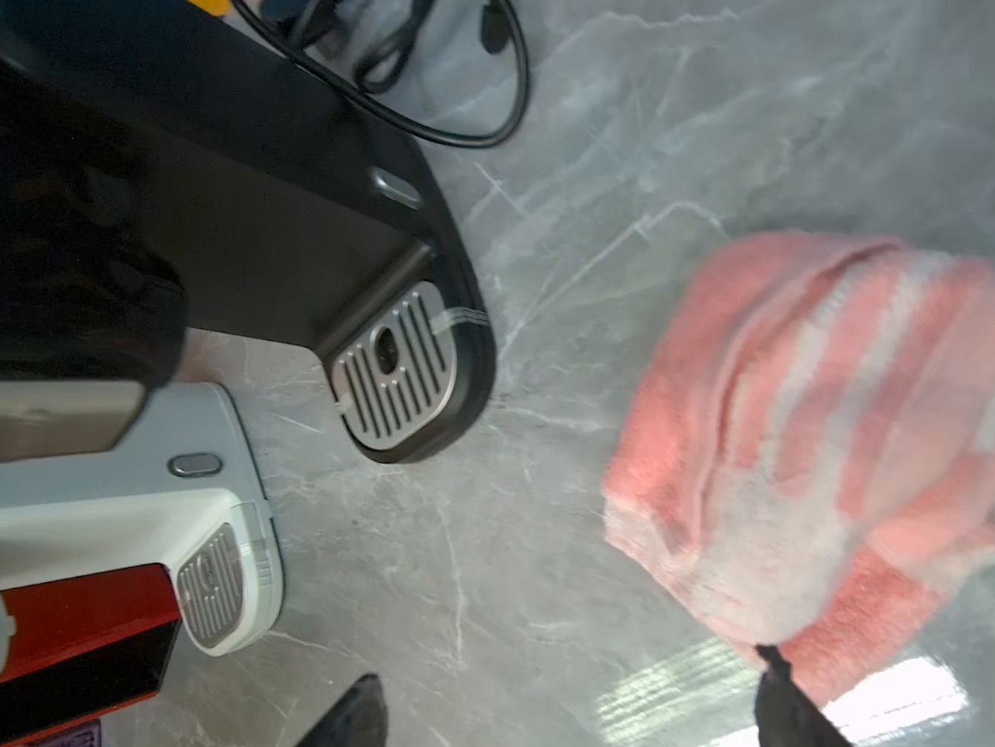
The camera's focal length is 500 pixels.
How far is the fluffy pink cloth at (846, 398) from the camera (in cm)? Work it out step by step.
Actual size: about 12.9 cm
Edges: (750, 646), (905, 246)
Size in pixels = sqrt((905 - 750)^2 + (646 - 246)^2) = 429 px
Depth = focal length * actual size / size in pixels = 500 * 12.9 / 429 = 15.0 cm
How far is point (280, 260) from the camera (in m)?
0.254
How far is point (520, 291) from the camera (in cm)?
28.2
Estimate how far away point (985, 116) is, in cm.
18.4
